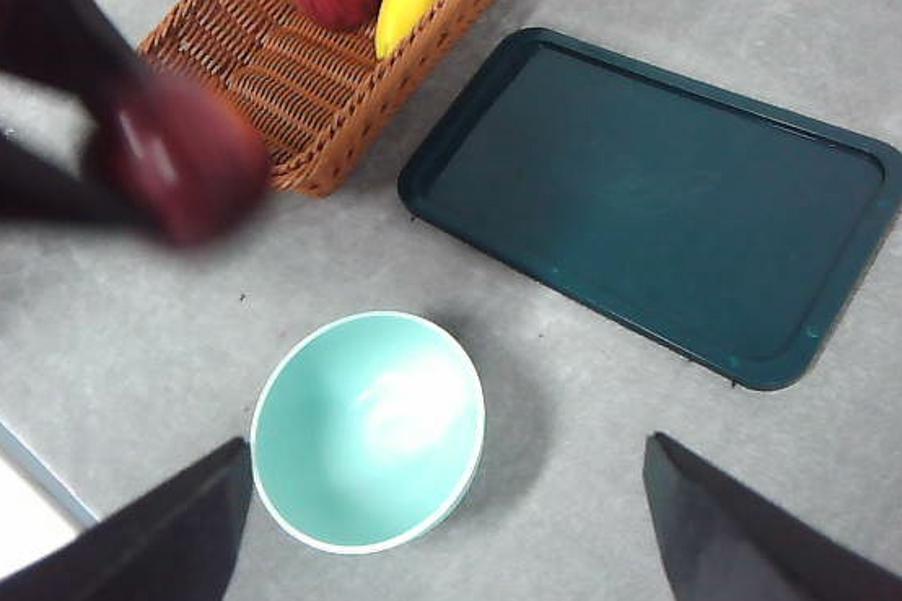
- Estimate the physical length of the dark flat tray from the picture. I need it in inches.
- Approximately 10.6 inches.
- When you look at this photo, can you tell me which of the two, the dark flat tray or the plum, is positioned farther away from the camera that took it?
- The dark flat tray.
- What's the depth of the teal bowl in this frame? I need it in inches.
- Approximately 16.2 inches.
- Kindly provide the distance between the plum at [181, 155] and the dark flat tray at [665, 204]. I need it in inches.
- Approximately 11.6 inches.
